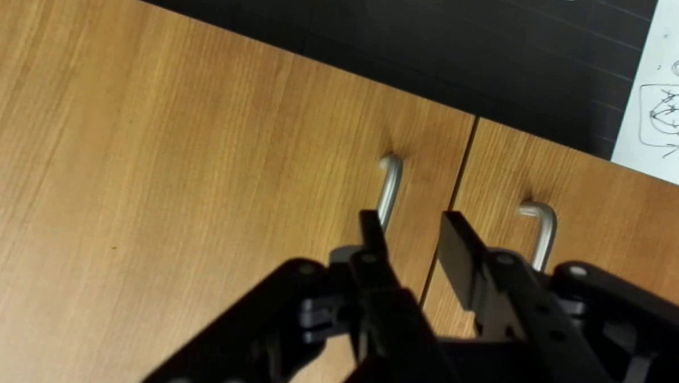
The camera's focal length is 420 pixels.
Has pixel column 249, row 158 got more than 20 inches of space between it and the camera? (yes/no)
no
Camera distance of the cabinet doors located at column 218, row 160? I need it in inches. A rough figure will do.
11
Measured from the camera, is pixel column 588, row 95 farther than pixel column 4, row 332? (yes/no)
yes
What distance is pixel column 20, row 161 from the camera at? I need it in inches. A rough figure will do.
10
